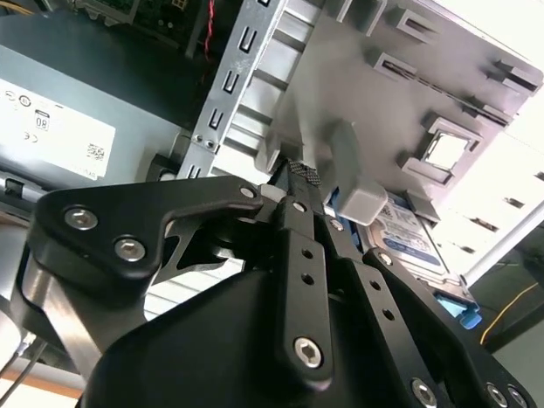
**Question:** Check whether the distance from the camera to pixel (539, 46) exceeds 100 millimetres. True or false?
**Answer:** True.

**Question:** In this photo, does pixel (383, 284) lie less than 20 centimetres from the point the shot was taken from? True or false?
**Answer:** True.

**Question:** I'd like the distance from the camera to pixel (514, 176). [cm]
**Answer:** 38.6 centimetres.

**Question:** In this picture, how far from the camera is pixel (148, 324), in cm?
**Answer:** 6.3 centimetres.

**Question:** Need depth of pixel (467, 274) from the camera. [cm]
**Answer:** 46.8 centimetres.

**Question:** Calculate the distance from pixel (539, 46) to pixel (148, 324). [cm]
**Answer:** 40.4 centimetres.

